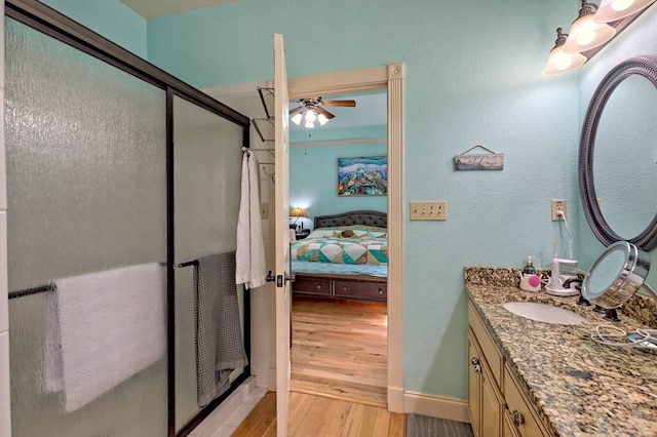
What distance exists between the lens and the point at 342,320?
3.28 metres

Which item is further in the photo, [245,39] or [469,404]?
[245,39]

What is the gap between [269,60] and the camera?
6.76 feet

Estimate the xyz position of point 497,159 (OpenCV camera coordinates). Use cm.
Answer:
(98, -34, 170)

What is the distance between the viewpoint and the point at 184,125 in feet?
5.09

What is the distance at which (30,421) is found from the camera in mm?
929

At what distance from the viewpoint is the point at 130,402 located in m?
1.26

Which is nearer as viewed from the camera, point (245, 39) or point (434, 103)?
point (434, 103)

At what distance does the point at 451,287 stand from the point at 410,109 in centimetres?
112

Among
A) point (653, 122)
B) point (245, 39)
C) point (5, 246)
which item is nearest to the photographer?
point (5, 246)

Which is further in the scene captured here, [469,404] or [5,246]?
[469,404]

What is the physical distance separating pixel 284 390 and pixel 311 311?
2206 mm

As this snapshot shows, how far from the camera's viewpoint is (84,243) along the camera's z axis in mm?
1083

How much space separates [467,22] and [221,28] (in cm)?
167

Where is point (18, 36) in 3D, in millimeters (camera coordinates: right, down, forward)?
(-954, -562, 905)

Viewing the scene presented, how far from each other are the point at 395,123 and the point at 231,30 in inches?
54.8

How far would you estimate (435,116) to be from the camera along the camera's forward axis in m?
1.78

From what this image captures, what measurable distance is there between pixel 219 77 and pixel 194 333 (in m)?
1.77

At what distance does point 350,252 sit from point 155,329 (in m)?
2.60

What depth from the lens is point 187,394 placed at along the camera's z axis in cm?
155

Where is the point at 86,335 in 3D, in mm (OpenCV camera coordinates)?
(-885, 430, 1074)

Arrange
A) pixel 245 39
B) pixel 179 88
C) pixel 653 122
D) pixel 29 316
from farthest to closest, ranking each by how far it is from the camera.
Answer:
pixel 245 39
pixel 179 88
pixel 653 122
pixel 29 316

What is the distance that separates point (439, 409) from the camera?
1788 millimetres
